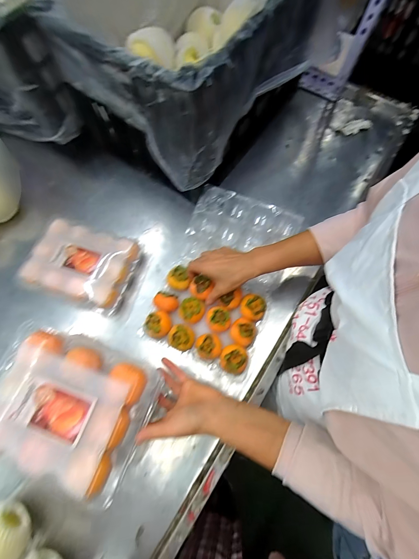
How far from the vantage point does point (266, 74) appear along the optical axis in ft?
1.67

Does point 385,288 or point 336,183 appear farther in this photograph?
point 336,183

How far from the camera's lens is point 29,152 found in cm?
63.9

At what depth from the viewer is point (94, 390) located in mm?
338

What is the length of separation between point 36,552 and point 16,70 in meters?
0.79

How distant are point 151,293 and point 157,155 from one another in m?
0.27

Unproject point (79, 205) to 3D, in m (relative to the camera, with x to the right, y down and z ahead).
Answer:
(-0.324, -0.184, 0.642)

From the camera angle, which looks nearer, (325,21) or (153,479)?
(153,479)

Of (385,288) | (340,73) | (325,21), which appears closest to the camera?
(385,288)

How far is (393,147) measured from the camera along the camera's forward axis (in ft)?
2.02

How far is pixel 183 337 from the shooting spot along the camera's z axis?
469 mm

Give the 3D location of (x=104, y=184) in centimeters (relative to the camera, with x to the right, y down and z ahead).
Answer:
(-26.3, -23.7, 64.5)

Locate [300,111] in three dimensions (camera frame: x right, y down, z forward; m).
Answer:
(0.242, -0.449, 0.690)

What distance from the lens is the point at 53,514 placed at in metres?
0.41

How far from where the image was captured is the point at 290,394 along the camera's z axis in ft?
1.34

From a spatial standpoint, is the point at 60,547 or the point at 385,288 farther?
the point at 60,547

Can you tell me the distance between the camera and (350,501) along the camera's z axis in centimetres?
25.9

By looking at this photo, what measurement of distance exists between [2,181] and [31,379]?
51.9 centimetres

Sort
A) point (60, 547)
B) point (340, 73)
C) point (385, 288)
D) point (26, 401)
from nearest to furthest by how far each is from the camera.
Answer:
point (385, 288)
point (26, 401)
point (60, 547)
point (340, 73)

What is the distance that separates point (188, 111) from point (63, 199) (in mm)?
427

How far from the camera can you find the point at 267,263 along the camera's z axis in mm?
426

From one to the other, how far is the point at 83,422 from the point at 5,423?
0.10 m

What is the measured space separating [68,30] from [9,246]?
44.2 cm
